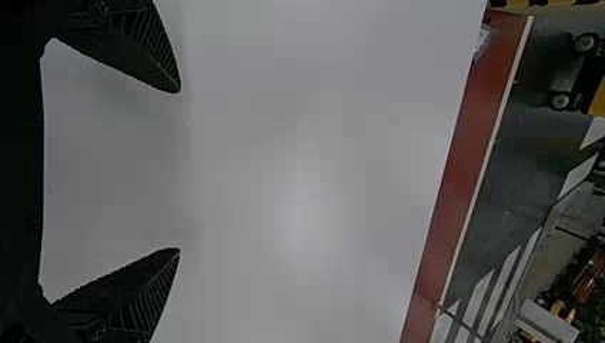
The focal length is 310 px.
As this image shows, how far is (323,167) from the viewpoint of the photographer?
30.9 centimetres

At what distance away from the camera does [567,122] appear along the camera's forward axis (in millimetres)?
3926

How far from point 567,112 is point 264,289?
4.859 m

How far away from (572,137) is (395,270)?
5.429 m

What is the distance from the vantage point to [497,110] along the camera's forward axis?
2.523 meters

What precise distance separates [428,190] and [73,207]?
0.435 meters

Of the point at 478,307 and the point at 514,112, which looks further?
the point at 478,307

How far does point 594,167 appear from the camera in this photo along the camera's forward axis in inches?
249.11

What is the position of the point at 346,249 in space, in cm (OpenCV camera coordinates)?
(5.4, 9.9, 38.6)

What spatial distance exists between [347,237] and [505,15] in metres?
2.421

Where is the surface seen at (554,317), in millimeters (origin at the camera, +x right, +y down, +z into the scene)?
(4963, 2912, 6036)

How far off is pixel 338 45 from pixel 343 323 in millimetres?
385

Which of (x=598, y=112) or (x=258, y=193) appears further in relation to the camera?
(x=598, y=112)

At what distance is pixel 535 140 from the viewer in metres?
3.426

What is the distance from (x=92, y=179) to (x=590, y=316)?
10.595 metres

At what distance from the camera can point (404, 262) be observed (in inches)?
19.92

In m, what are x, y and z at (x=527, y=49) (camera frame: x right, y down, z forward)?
(1.808, -0.973, 2.462)

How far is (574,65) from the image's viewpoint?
3.308 meters

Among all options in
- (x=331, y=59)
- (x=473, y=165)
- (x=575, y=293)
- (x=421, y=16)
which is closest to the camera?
(x=331, y=59)

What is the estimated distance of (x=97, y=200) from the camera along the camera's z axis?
0.195 metres

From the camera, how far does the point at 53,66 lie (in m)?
0.159

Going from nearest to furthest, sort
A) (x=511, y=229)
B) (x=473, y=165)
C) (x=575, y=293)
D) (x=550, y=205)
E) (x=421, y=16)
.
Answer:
(x=421, y=16), (x=473, y=165), (x=511, y=229), (x=550, y=205), (x=575, y=293)
